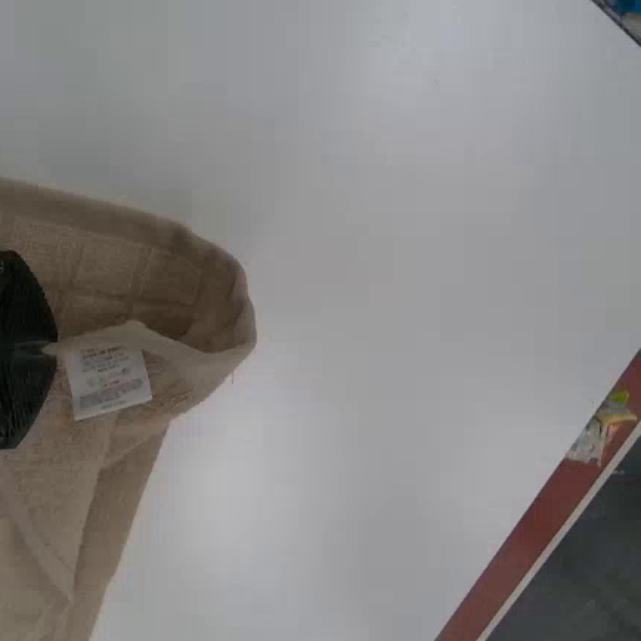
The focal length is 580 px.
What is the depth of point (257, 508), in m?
0.39
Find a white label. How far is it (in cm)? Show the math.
Location: (108, 384)
Opposite edges: (70, 387), (144, 369)
Span in pixels = √((144 − 70)² + (387 − 369)²) = 76 px
Actual span ≈ 3.4 cm
Depth = focal length × actual span ÷ span in pixels = 580 × 3.4 ÷ 76 = 25.9 cm
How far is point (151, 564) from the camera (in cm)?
36.9
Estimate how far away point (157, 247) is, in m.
0.26
